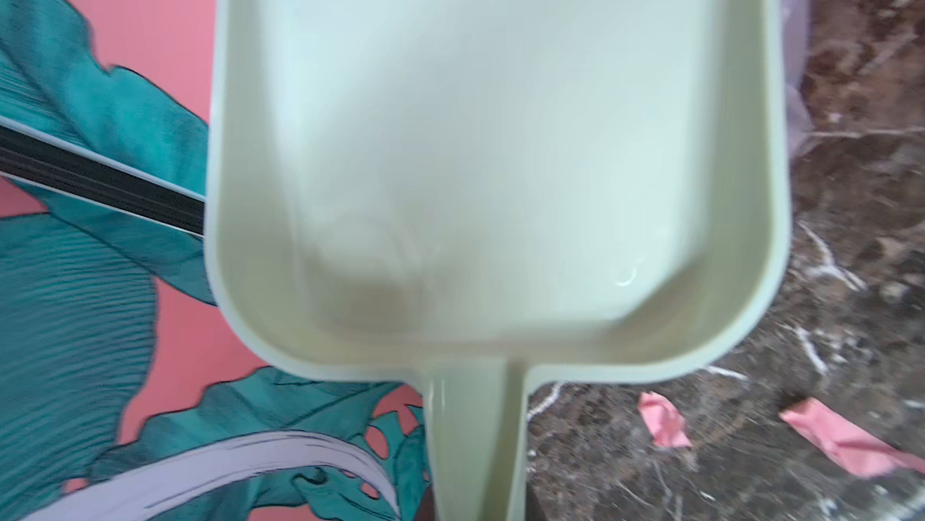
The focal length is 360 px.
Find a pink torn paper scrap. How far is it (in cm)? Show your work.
Position in the image: (851, 446)
Endpoints: (848, 471), (869, 433)
Apparent size = sqrt((869 - 848)^2 + (471 - 433)^2) = 43 px
Real size ≈ 3.4 cm
Distance from the camera = focal length * real size / apparent size = 360 * 3.4 / 43 = 28.5 cm
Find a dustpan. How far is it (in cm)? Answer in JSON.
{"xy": [515, 176], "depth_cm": 9.2}
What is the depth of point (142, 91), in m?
0.379
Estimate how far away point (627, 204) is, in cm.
8.6
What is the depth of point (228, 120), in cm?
8.4
